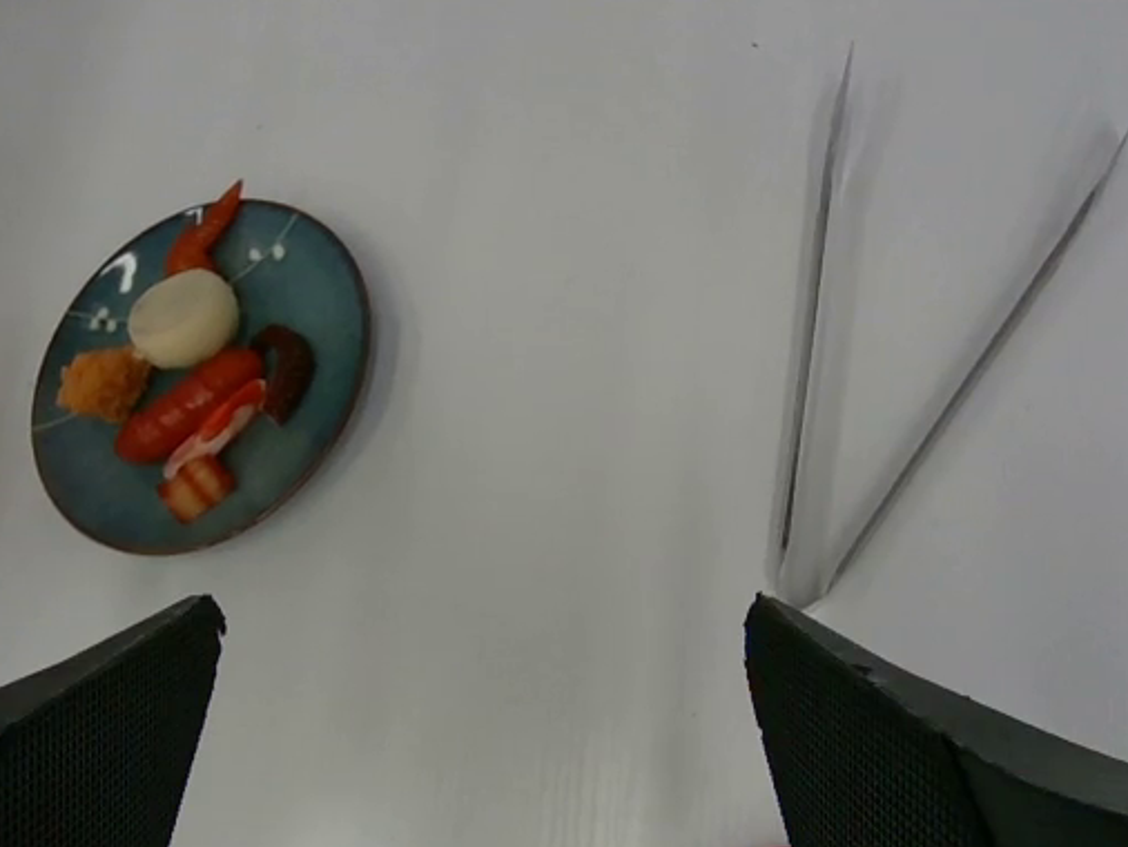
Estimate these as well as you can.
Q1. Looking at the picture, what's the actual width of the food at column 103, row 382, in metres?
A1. 0.043 m

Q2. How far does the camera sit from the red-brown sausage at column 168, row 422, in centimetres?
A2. Somewhere near 45.6 cm.

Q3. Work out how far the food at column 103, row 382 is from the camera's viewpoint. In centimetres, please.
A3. It's roughly 46.8 cm from the lens.

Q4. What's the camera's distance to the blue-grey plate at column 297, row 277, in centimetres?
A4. 48.5 cm.

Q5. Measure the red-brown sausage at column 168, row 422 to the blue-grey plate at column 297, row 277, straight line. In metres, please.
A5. Best guess: 0.107 m.

